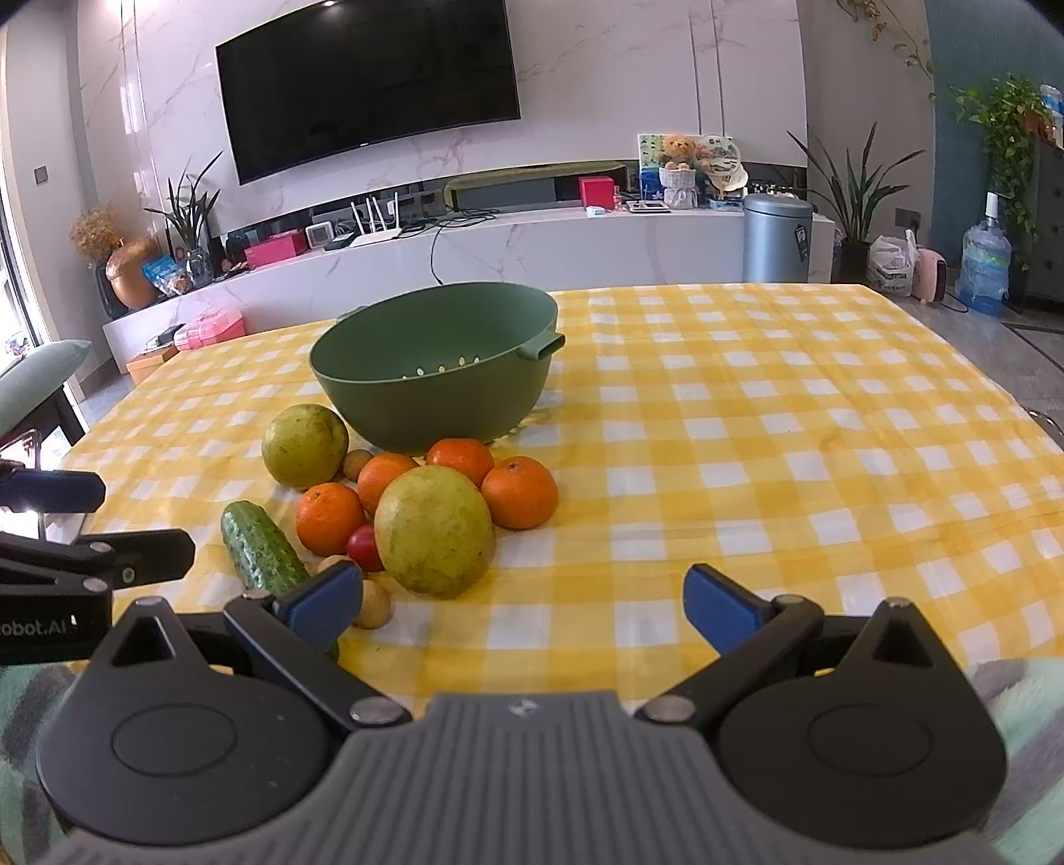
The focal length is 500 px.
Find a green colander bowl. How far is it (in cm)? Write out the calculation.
Pixel: (433, 406)
Opposite edges: (321, 386), (562, 347)
Span in pixels = √((562 - 321)² + (386 - 347)²) = 244 px
Real span ≈ 16.1 cm
Depth = focal length · real span / span in pixels = 500 · 16.1 / 244 = 33.0 cm
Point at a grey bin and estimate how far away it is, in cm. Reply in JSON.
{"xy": [775, 237], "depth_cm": 136.8}
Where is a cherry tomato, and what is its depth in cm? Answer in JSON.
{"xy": [364, 547], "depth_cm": 26.5}
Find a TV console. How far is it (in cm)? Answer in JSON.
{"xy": [532, 240], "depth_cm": 166.1}
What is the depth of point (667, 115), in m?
1.56
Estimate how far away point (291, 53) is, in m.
1.32
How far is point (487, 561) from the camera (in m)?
0.25
